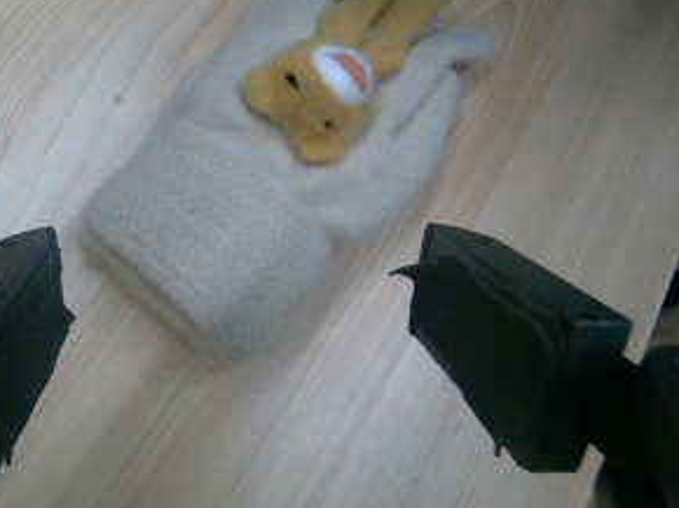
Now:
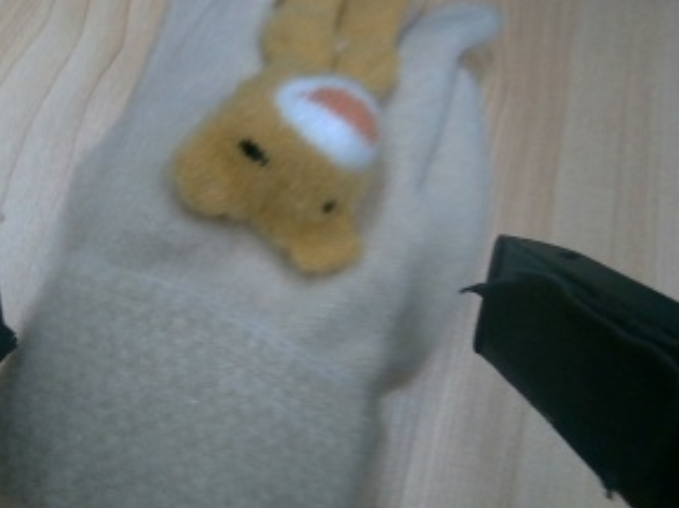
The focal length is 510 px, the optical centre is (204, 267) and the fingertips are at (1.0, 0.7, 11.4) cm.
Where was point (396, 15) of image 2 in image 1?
[416, 25]
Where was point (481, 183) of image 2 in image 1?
[437, 146]
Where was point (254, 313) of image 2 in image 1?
[270, 171]
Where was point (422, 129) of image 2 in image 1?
[406, 101]
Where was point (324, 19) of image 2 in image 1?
[363, 16]
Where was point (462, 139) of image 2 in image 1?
[435, 116]
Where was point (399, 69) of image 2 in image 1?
[406, 60]
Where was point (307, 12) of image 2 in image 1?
[354, 9]
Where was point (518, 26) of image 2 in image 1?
[516, 56]
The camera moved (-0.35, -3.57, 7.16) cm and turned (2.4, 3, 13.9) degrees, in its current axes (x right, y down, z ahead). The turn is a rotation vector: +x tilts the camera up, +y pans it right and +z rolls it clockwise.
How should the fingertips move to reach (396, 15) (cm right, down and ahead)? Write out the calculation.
In image 1: (416, 25)
Lens distortion: small
Without the rotation = (416, 25) rotated by (-2.4, -3, -13.9) degrees = (323, 16)
Disparity in x = 323 - 396 = -73 px
Pixels from centre = 323 - 204 = 119 px
Depth = (focal length × move right - pixels from centre × move ahead) / disparity = (510 × (-0.35) - 119 × 7.16) / (-73) = (-178.5 - 852.04) / (-73) = -1030.54 / (-73) = 14.1 cm
Right of the camera = (x - centre x) × depth / focal length = (396 - 204) × 14.1 / 510 = 5.3 cm
Down from the camera = (y - centre y) × depth / focal length = (15 - 267) × 14.1 / 510 = -7.0 cm
Offset = (right, down, depth) - fingertips = (5.3, -7.0, 14.1) - (1.0, 0.7, 11.4) = (4.3, -7.7, 2.7) cm
Between the fingers? no
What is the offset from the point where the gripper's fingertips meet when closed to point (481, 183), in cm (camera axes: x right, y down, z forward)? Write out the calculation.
In image 1: (437, 146)
Lens distortion: small
Without the rotation = (437, 146) rotated by (-2.4, -3, -13.9) degrees = (371, 123)
Disparity in x = 371 - 481 = -110 px
Pixels from centre = 371 - 204 = 167 px
Depth = (focal length × move right - pixels from centre × move ahead) / disparity = (510 × (-0.35) - 167 × 7.16) / (-110) = (-178.5 - 1195.72) / (-110) = -1374.22 / (-110) = 12.5 cm
Right of the camera = (x - centre x) × depth / focal length = (481 - 204) × 12.5 / 510 = 6.8 cm
Down from the camera = (y - centre y) × depth / focal length = (183 - 267) × 12.5 / 510 = -2.1 cm
Offset = (right, down, depth) - fingertips = (6.8, -2.1, 12.5) - (1.0, 0.7, 11.4) = (5.8, -2.8, 1.1) cm
Between the fingers? no
